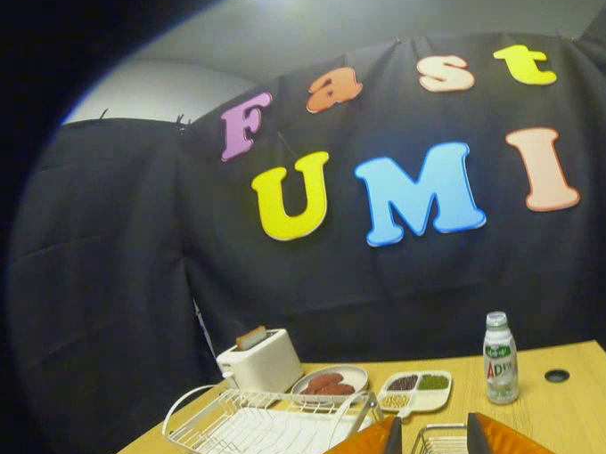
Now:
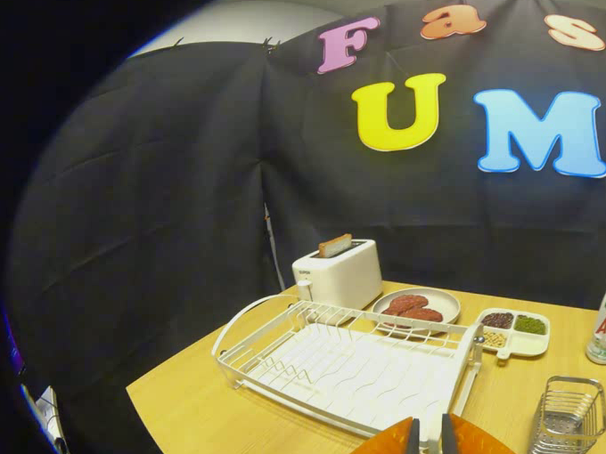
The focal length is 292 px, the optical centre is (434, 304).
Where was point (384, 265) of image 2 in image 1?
[301, 349]
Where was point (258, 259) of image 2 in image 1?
[196, 352]
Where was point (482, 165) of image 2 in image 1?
[370, 240]
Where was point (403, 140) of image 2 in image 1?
[299, 227]
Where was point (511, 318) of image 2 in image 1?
[415, 379]
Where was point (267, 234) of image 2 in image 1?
[201, 328]
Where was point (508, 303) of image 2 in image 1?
[415, 365]
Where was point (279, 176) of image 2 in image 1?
[202, 270]
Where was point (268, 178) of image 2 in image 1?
[194, 272]
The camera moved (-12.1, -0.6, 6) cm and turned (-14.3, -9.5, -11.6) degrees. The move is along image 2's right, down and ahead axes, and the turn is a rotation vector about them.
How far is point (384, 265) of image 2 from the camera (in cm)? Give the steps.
In image 1: (301, 349)
Lens distortion: too large to triangulate
Estimated depth ≈ 92.0 cm
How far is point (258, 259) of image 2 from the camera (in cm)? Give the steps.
In image 1: (196, 352)
Lens distortion: too large to triangulate
Estimated depth ≈ 92.3 cm
